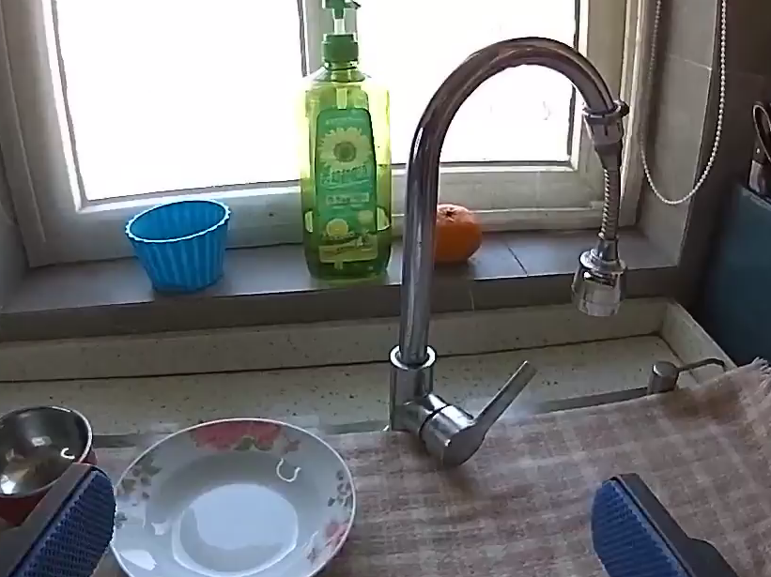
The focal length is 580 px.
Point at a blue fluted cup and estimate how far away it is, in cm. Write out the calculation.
Position in the image: (178, 243)
Edge pixels: (130, 244), (226, 248)
Size in the image = sqrt((226 - 130)^2 + (248 - 244)^2) = 96 px
Actual size ≈ 10.0 cm
Depth = focal length * actual size / size in the image = 580 * 10.0 / 96 = 60.4 cm
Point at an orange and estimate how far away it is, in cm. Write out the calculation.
Position in the image: (457, 234)
Edge pixels: (458, 205), (458, 265)
Size in the image = 265 - 205 = 60 px
Actual size ≈ 6.3 cm
Depth = focal length * actual size / size in the image = 580 * 6.3 / 60 = 60.9 cm
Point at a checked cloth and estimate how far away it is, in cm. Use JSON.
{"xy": [535, 560], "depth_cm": 37.0}
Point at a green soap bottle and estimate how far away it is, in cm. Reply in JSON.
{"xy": [347, 157], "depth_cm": 53.3}
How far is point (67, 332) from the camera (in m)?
0.59
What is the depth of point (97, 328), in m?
0.59
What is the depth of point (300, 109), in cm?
53.3
